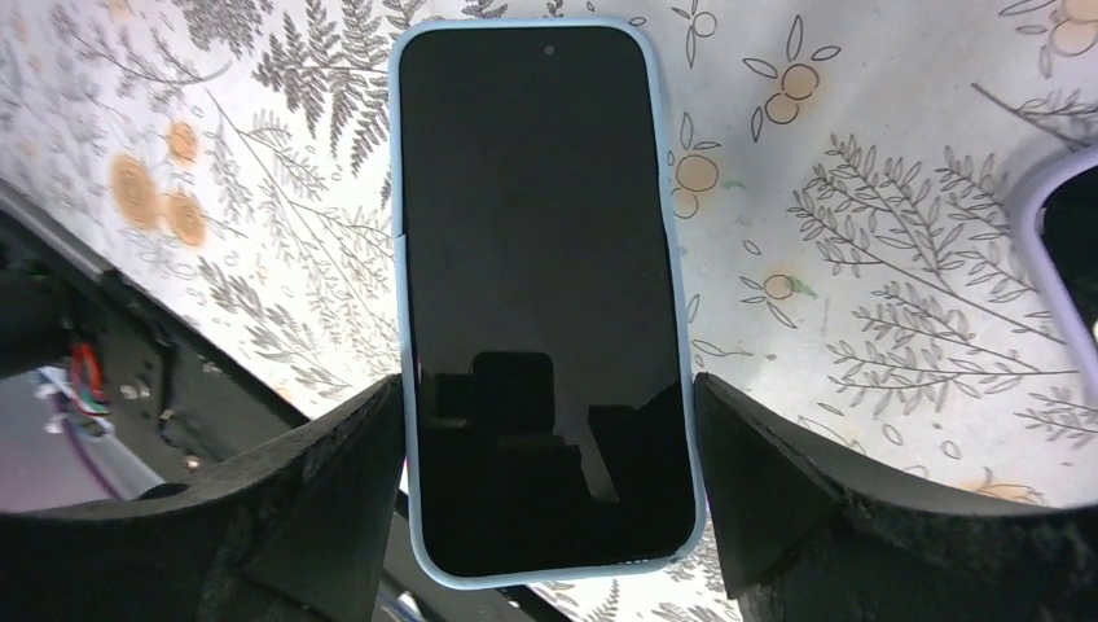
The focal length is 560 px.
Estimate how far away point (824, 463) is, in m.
0.085
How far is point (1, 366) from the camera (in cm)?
31.4
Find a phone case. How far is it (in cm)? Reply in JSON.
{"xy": [692, 543], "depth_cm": 14.1}
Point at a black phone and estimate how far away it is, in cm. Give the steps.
Pixel: (554, 480)
Endpoints: (400, 311), (678, 282)
Size in the image = √((678 - 400)² + (311 - 282)²) = 280 px
Real size ≈ 7.2 cm
Depth = focal length · real size / size in the image = 560 · 7.2 / 280 = 14.4 cm
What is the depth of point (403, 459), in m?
0.138
